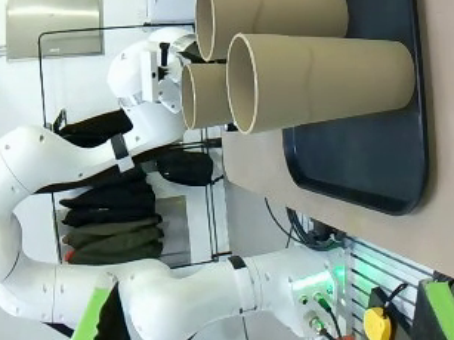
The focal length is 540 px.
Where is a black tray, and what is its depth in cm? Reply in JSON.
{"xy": [368, 160], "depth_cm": 57.6}
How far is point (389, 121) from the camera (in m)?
0.53
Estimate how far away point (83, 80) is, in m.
4.00
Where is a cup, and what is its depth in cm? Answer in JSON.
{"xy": [231, 8], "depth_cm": 54.2}
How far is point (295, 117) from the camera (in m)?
0.45
